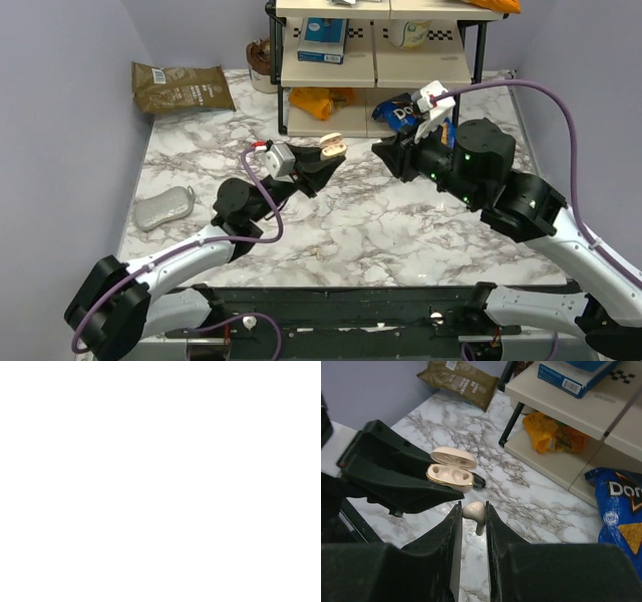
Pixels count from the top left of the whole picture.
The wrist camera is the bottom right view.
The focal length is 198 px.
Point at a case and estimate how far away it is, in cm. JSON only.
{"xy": [450, 475], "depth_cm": 22.1}
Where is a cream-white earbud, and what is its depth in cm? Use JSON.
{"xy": [474, 511], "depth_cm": 12.9}
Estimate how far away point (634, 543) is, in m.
0.41
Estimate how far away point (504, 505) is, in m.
0.55
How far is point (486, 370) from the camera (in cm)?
82.6
